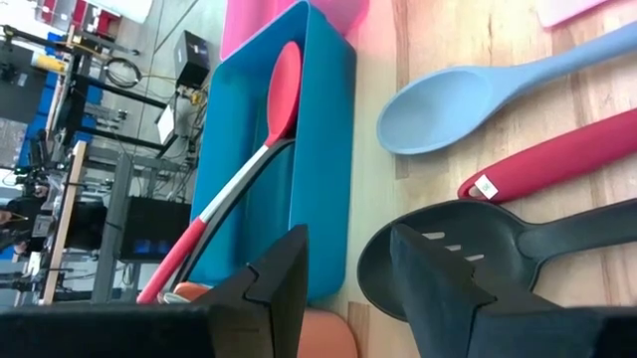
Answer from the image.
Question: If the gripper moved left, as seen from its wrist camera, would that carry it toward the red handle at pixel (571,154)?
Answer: No.

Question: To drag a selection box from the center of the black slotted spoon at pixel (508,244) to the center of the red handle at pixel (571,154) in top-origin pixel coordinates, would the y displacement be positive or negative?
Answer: Negative.

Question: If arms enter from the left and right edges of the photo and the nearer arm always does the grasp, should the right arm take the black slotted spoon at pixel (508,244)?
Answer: Yes.

